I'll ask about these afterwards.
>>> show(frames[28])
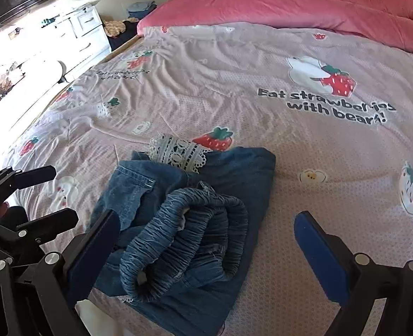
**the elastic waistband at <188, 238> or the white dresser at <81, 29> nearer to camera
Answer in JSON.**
{"value": "elastic waistband"}

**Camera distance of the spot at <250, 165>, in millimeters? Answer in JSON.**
{"value_mm": 236}

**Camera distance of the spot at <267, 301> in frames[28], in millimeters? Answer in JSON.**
{"value_mm": 168}

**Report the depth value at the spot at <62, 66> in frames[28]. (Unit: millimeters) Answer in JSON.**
{"value_mm": 1210}

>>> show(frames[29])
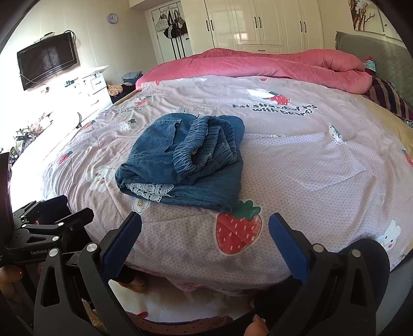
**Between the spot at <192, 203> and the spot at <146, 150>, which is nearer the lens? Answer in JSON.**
{"value": "spot at <192, 203>"}

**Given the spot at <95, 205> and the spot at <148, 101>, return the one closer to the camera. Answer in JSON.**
{"value": "spot at <95, 205>"}

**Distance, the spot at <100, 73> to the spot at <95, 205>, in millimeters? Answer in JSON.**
{"value_mm": 1810}

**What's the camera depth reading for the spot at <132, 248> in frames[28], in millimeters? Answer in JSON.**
{"value_mm": 157}

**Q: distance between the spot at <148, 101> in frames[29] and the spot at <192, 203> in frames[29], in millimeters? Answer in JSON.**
{"value_mm": 628}

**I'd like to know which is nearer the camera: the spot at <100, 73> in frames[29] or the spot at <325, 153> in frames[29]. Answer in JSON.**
{"value": "spot at <325, 153> in frames[29]"}

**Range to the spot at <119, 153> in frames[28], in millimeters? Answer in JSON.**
{"value_mm": 353}

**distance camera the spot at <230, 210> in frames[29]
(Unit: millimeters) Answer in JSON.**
{"value_mm": 191}

